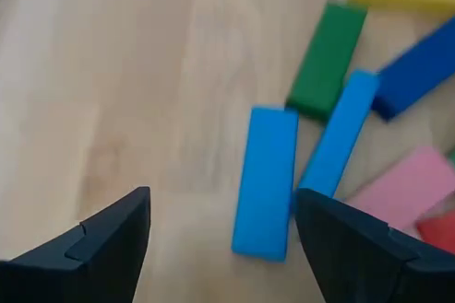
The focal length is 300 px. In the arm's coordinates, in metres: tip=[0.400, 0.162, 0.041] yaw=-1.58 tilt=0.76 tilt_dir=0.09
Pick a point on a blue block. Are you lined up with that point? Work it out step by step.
Blue block: at (264, 183)
Spot straight below the gripper: (227, 226)
Gap right in the image ≈ 0.019 m
Gap up in the image ≈ 0.017 m
Image right, in the arm's axes = (cos(yaw), sin(yaw)) = (cos(-1.58), sin(-1.58)) = (-0.009, -1.000)
Image up, in the arm's axes = (-sin(yaw), cos(yaw)) = (1.000, -0.009)
Move = gap right * image right + gap up * image up = 0.019 * (-0.009, -1.000) + 0.017 * (1.000, -0.009) = (0.017, -0.019) m
Target = tip + move = (0.400, 0.162) + (0.017, -0.019) = (0.417, 0.143) m
Distance to move = sqrt(0.017^2 + (-0.019)^2) = 0.025 m
Lined up (within 0.02 m)? 0.025 >= 0.02, so no
